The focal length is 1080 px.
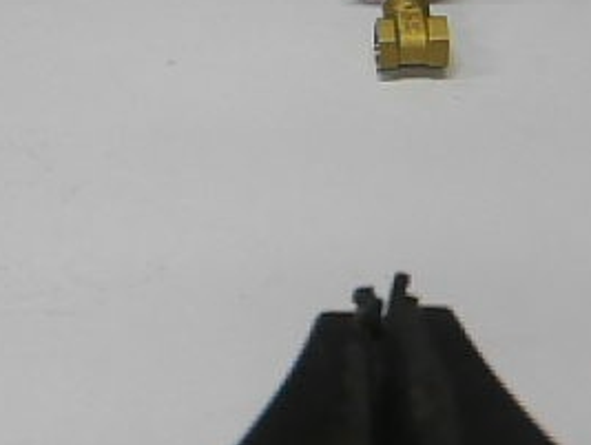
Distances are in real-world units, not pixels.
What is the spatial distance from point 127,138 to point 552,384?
0.214 m

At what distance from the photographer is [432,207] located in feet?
1.497

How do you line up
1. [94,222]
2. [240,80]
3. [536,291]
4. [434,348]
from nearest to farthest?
[434,348] < [536,291] < [94,222] < [240,80]

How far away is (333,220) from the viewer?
452 millimetres

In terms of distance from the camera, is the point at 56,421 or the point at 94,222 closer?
the point at 56,421

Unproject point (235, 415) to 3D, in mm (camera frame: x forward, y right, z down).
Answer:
(392, -21, 67)

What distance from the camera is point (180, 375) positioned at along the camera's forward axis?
403 mm

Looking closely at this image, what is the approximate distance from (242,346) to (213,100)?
0.139 metres

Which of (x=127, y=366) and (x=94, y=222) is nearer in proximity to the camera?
(x=127, y=366)

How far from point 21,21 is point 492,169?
24.6cm

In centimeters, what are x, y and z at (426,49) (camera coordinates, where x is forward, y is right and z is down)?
(50.1, 6.1, -8.1)

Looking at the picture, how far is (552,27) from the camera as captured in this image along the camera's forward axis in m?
0.534

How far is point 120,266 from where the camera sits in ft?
1.437

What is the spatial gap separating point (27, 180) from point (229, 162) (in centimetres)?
8.4

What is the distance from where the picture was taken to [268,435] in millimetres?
95

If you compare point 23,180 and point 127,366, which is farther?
point 23,180

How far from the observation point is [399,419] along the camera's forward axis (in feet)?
0.354

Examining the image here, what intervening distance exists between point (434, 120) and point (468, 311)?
0.108m

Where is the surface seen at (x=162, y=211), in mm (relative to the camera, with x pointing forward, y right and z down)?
(458, -55, -5)

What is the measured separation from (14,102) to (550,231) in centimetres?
24.7

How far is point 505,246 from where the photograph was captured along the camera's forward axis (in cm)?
44.0

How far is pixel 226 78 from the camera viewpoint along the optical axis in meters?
0.514

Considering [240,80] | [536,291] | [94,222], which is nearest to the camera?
[536,291]
